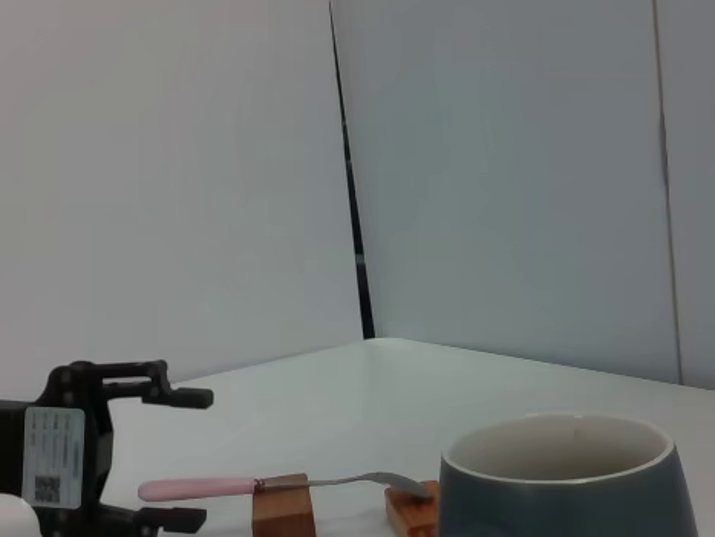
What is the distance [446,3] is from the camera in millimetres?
857

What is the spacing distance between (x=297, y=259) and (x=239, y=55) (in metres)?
0.22

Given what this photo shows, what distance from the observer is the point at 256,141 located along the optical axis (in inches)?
37.88

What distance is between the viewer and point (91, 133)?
0.88 meters

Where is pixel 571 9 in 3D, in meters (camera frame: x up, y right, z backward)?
(0.203, 0.168, -0.739)

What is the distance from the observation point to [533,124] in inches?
31.31

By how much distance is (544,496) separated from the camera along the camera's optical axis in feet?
0.92

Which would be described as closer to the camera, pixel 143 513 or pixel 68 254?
pixel 143 513

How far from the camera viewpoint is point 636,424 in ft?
1.09

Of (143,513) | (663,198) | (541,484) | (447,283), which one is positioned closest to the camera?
(541,484)

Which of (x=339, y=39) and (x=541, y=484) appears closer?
(x=541, y=484)

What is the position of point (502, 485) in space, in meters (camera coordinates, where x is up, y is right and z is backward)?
(-0.067, 0.045, -0.285)

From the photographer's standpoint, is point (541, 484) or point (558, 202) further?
point (558, 202)

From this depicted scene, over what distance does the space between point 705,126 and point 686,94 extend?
0.03 m

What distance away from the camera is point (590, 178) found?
0.75 m

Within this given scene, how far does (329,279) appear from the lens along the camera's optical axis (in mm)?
1017

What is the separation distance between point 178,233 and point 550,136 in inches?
14.83

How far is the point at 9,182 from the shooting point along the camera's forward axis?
0.84 metres

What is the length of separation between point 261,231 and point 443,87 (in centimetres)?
24.2

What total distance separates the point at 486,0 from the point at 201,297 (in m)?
0.40

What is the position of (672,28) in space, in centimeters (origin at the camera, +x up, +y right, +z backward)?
(17.0, 22.3, -66.5)

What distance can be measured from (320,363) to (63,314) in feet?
0.84

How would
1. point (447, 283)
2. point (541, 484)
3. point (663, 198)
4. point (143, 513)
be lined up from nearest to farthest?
point (541, 484)
point (143, 513)
point (663, 198)
point (447, 283)
